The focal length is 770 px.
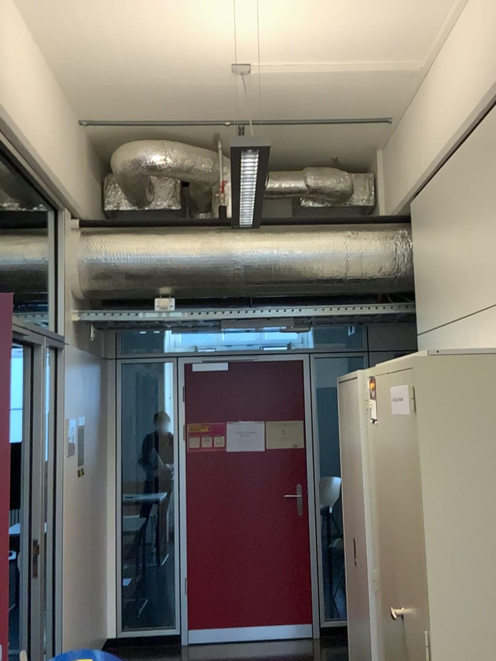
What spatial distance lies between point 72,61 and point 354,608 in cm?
323

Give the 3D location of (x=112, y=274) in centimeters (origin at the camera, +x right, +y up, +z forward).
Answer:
(-86, 36, 494)

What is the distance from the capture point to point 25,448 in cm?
405

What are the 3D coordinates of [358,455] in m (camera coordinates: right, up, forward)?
(0.58, -0.66, 4.08)

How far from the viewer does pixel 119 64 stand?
13.3 ft

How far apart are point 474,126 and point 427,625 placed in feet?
6.95

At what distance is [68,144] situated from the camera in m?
4.58

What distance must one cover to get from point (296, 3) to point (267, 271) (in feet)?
5.97

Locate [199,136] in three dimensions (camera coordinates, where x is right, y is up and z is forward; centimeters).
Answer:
(-31, 124, 494)

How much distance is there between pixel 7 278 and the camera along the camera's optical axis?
15.5 ft

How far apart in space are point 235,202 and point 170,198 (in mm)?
1576

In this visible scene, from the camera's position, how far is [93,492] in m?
4.93

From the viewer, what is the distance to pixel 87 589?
4.80 meters

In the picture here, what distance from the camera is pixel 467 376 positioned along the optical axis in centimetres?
258

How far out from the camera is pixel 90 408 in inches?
199

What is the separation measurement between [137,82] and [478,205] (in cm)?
203

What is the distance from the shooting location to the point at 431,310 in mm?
4534

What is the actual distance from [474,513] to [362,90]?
9.02 feet
